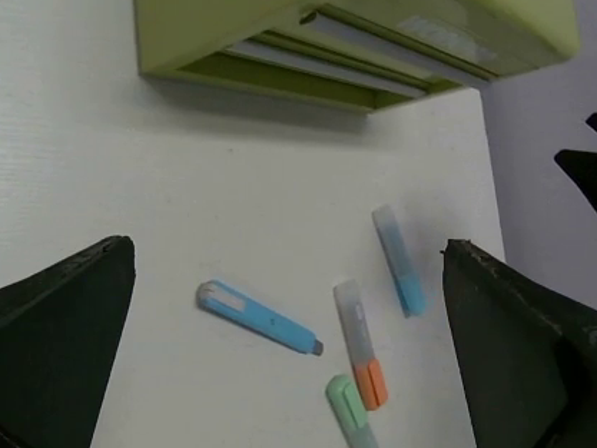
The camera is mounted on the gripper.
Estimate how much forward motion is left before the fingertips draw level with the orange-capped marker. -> The orange-capped marker: 0.106 m.
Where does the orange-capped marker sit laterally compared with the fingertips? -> Just about 0.060 m right.
